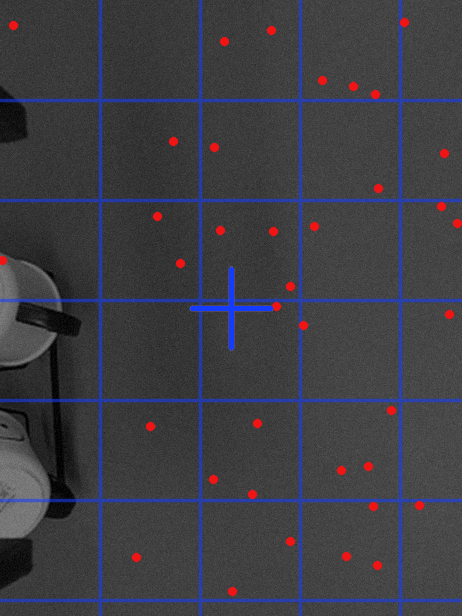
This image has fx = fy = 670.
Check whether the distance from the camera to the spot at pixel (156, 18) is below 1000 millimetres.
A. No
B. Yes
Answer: B
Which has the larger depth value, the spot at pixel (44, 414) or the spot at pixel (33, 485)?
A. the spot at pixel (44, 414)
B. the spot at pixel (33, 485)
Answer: A
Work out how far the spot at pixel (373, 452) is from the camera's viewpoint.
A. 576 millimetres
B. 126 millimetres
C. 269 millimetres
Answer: A
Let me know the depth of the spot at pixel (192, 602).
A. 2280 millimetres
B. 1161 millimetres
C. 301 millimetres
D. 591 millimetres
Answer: D
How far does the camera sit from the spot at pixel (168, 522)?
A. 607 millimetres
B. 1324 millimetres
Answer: A
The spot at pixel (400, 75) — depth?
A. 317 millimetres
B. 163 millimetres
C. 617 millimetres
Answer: C
